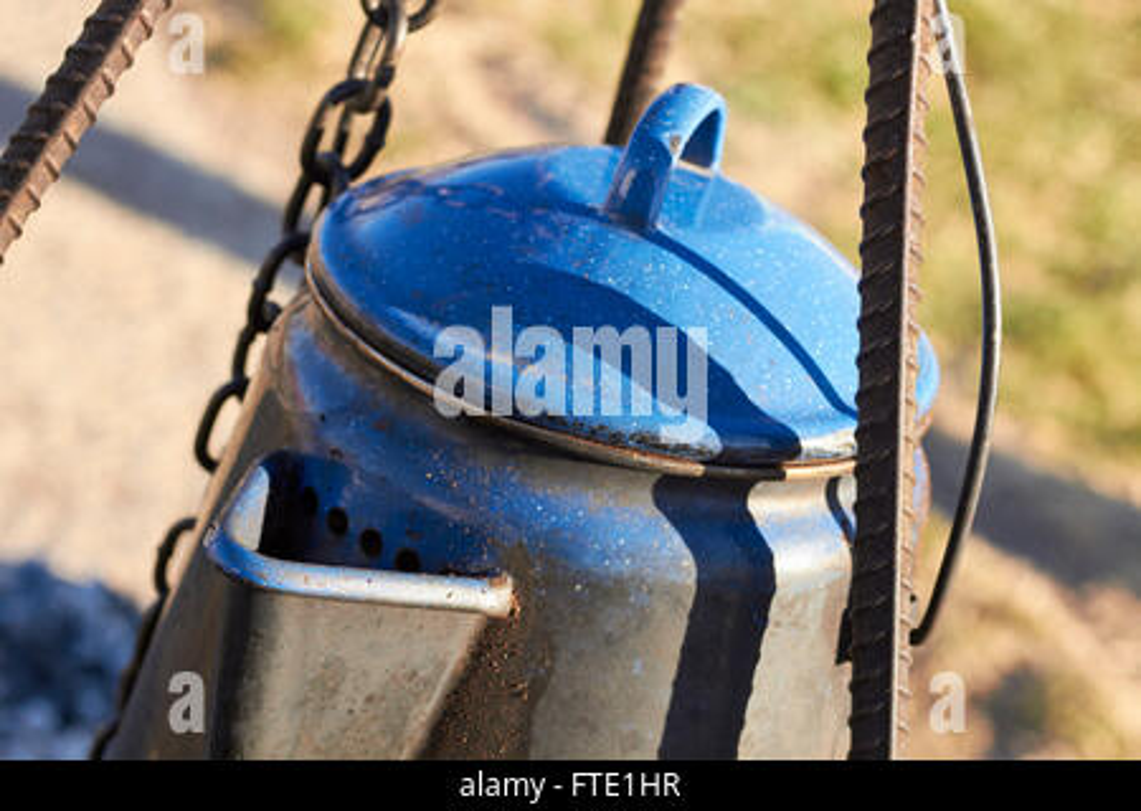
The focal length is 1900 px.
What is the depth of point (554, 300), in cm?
48.2
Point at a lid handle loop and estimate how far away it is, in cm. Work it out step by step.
Position in the image: (663, 150)
Opposite edges: (617, 219), (711, 92)
Apparent size = sqrt((711 - 617)^2 + (219 - 92)^2) = 158 px
Real size: about 4.2 cm
Depth = focal length * real size / apparent size = 1900 * 4.2 / 158 = 50.5 cm
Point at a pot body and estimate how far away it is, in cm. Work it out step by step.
Position in the image: (490, 513)
Opposite edges: (186, 566), (840, 627)
Apparent size = sqrt((840 - 186)^2 + (627 - 566)^2) = 657 px
Real size: about 16.6 cm
Depth = focal length * real size / apparent size = 1900 * 16.6 / 657 = 48.0 cm
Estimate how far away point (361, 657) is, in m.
0.467
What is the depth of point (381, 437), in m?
0.486
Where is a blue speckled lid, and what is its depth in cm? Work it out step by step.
Position in the image: (619, 285)
Opposite edges: (320, 229), (934, 366)
Apparent size = sqrt((934 - 320)^2 + (366 - 229)^2) = 629 px
Real size: about 16.3 cm
Depth = focal length * real size / apparent size = 1900 * 16.3 / 629 = 49.2 cm
